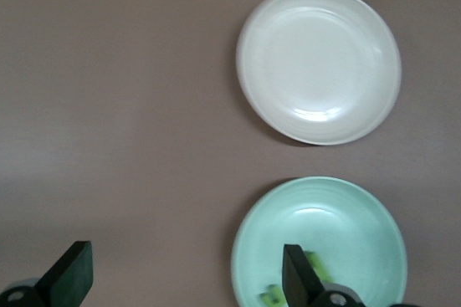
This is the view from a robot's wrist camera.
Left or right: where is the green plate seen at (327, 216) relative to the jaws?
=> right
Along the direction of approach, how far does the green plate lie ahead of the tips? Give it in m.
=> 0.212 m
